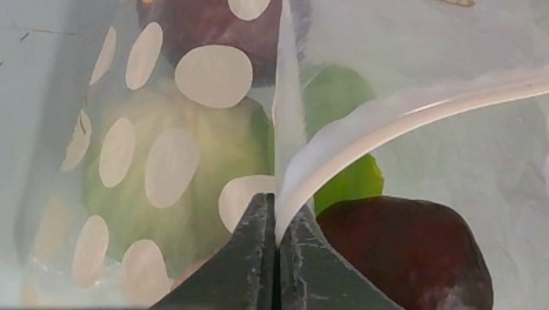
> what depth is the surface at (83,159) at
0.301 m
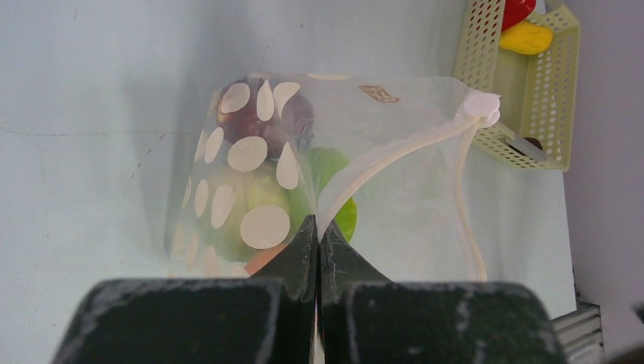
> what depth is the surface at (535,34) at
0.564 m
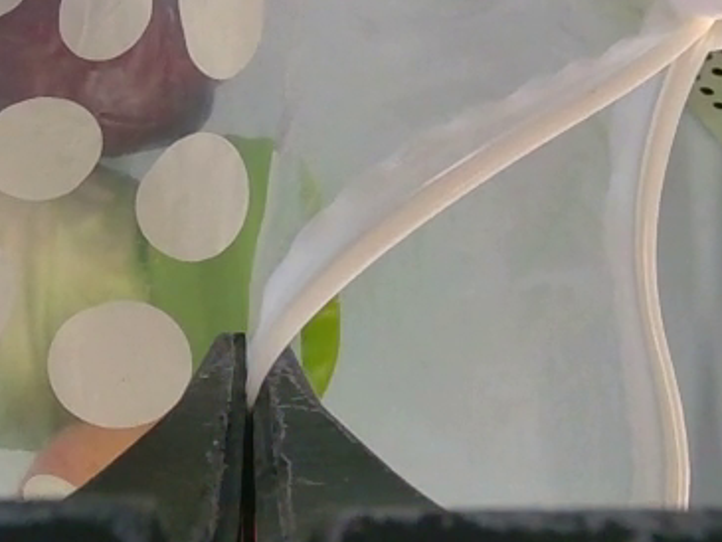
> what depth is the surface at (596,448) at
0.503 m
